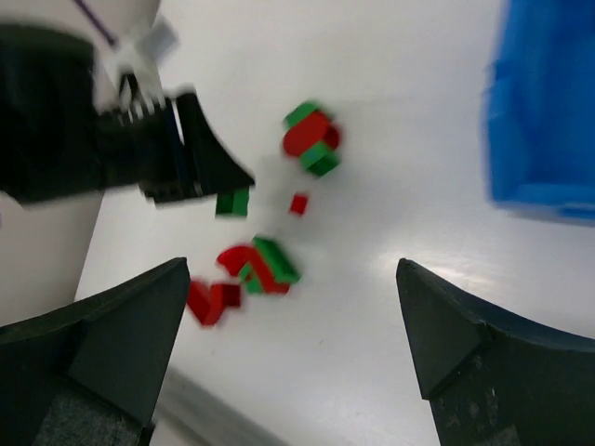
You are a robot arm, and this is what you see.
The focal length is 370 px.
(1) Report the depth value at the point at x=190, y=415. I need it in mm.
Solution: 457 mm
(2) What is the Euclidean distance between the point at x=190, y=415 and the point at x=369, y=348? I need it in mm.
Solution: 269 mm
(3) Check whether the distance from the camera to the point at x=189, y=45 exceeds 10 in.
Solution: yes
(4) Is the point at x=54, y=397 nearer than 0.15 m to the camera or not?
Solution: yes
